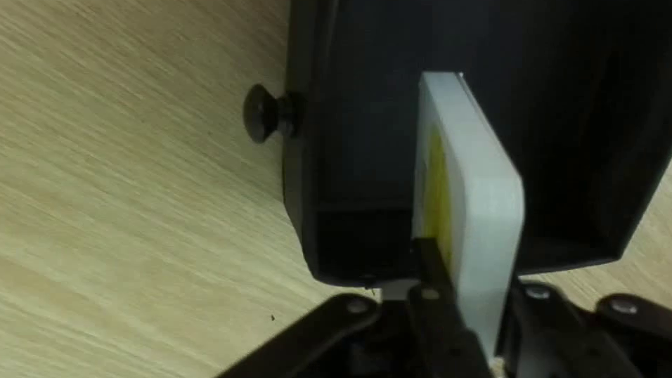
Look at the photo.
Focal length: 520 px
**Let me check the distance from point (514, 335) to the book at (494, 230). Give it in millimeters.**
Around 27 mm.

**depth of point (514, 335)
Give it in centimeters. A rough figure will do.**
About 13 cm from the camera.

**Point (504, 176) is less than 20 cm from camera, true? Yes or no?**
yes

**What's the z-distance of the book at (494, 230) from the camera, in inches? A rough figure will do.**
Somewhere near 5 in.

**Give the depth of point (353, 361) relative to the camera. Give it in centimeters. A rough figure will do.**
Point (353, 361) sits about 11 cm away.

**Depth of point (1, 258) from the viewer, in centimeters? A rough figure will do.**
Estimated at 25 cm.

